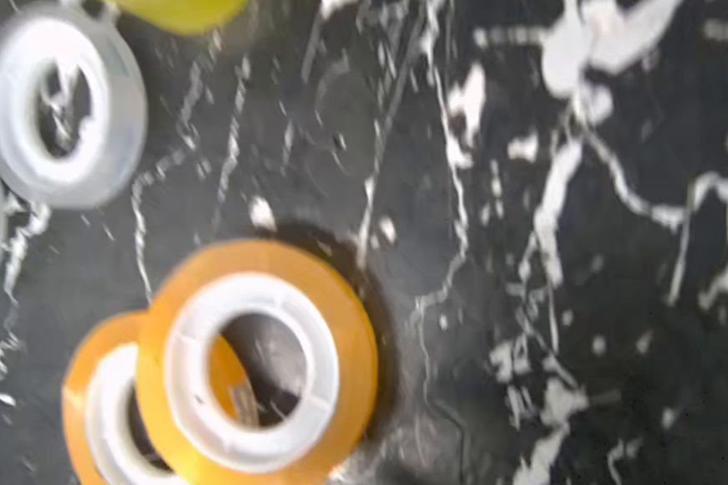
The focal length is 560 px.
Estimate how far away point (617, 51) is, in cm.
10.8
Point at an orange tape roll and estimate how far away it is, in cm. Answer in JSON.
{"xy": [257, 467], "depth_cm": 12.3}
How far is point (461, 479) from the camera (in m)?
0.124
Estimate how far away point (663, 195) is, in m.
0.107
